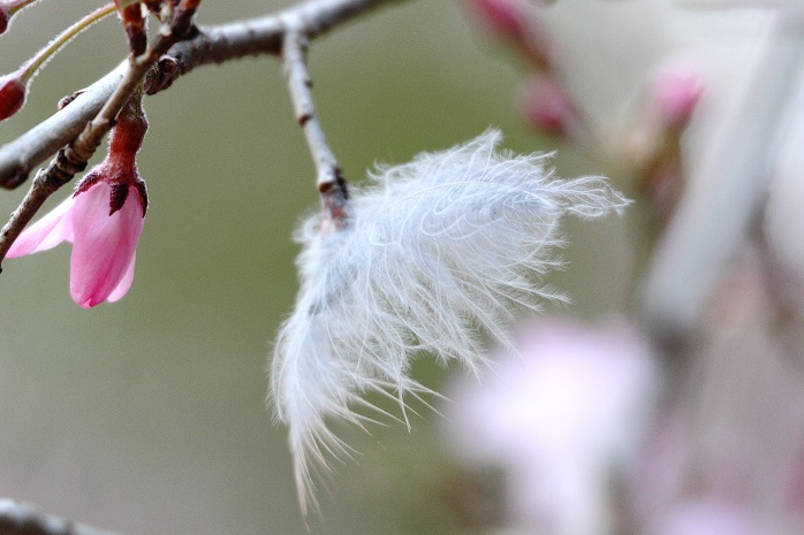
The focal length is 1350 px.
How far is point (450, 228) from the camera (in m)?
0.114
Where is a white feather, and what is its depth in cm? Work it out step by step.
Location: (416, 282)
Endpoints: (278, 413), (547, 158)
Size in pixels = sqrt((547 - 278)**2 + (413 - 158)**2) = 371 px
Physical size ~ 3.1 cm
Depth = focal length * physical size / size in pixels = 1350 * 3.1 / 371 = 11.3 cm
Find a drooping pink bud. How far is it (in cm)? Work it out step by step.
Location: (98, 223)
Endpoints: (73, 297), (137, 115)
Size in pixels = sqrt((137 - 73)**2 + (297 - 115)**2) = 193 px
Physical size ~ 1.6 cm
Depth = focal length * physical size / size in pixels = 1350 * 1.6 / 193 = 11.2 cm
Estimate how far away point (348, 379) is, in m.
0.113
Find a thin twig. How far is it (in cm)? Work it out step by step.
Location: (313, 127)
Endpoints: (286, 35), (341, 223)
Size in pixels = sqrt((341 - 286)**2 + (223 - 35)**2) = 196 px
Physical size ~ 1.7 cm
Depth = focal length * physical size / size in pixels = 1350 * 1.7 / 196 = 11.7 cm
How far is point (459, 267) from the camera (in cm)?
11.6
